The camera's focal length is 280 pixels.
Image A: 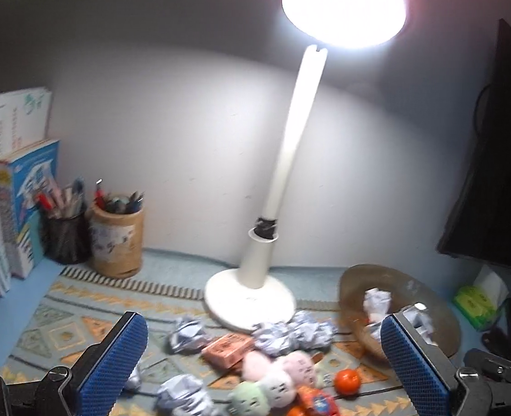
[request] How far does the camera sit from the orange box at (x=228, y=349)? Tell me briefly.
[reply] I'd estimate 32.7 cm.
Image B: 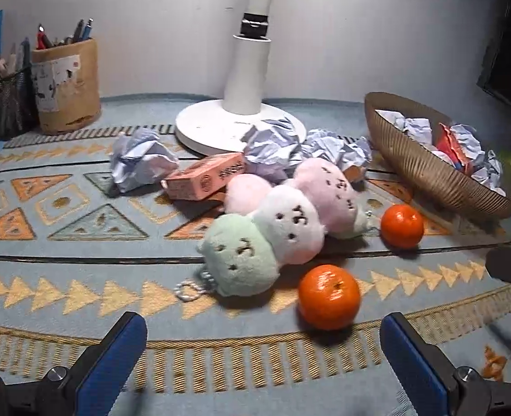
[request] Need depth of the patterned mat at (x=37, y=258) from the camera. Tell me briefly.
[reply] It's about 16.0 cm away.
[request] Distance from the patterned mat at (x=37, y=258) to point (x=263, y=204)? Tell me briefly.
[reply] That's roughly 17.2 cm.
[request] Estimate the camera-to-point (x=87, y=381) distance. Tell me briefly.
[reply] Close to 5.9 cm.
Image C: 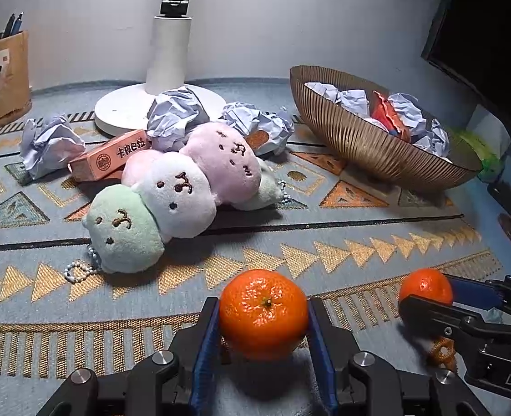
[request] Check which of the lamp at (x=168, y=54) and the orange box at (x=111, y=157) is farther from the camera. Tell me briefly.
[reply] My answer is the lamp.
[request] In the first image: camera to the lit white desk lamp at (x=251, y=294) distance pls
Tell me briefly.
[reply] Estimated at 46.3 cm.
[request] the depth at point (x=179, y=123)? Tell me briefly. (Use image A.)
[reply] Approximately 44.3 cm.
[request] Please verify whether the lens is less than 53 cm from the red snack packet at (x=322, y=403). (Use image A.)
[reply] Yep
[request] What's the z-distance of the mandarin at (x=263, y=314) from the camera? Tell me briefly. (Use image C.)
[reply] 9.7 cm from the camera.
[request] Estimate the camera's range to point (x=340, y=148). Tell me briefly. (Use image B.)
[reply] It's 25.5 cm away.
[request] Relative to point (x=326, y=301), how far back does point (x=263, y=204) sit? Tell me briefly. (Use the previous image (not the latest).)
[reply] Around 2.7 cm deeper.
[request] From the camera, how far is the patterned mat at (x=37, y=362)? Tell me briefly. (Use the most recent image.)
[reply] 9.1 cm.
